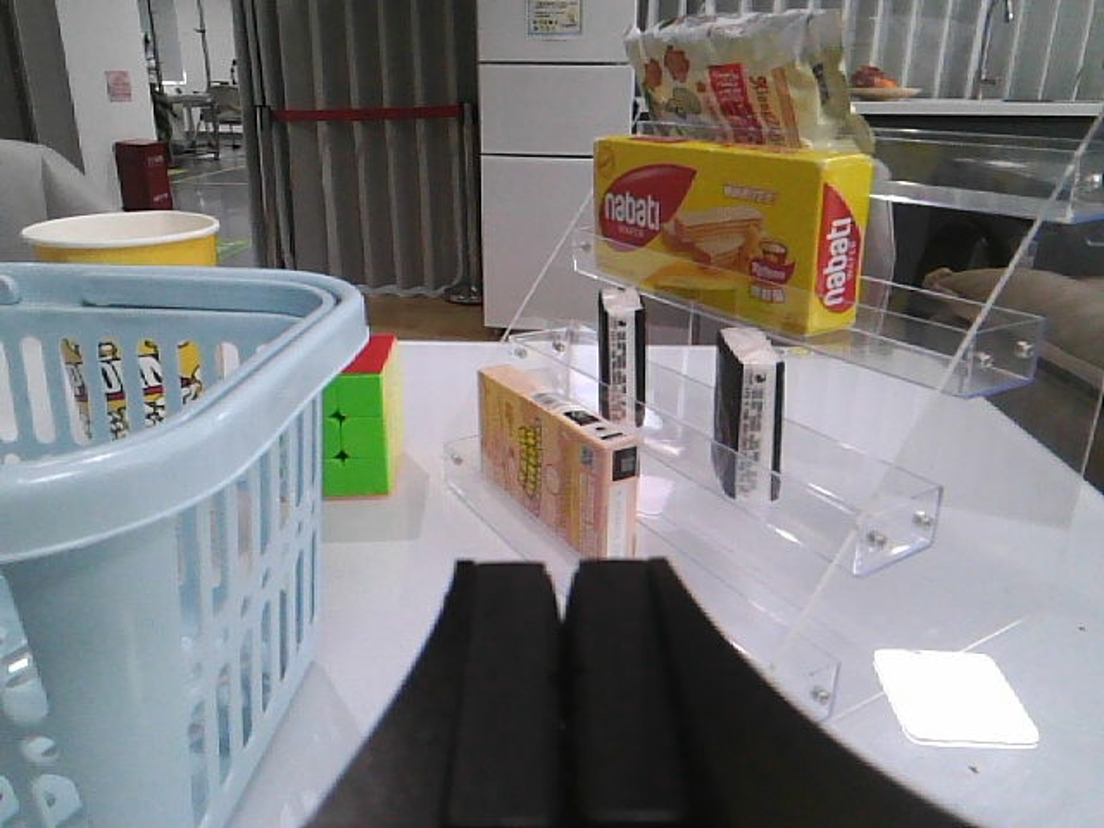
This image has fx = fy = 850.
Ignoring the half of the frame that the puzzle cube located at (363, 401) is missing from, which half remains to look at, right or left?
1) right
2) left
Answer:
2
If the image were rotated by two quarter turns, would the puzzle cube located at (363, 401) sit on the right or left?
1) right
2) left
Answer:
1
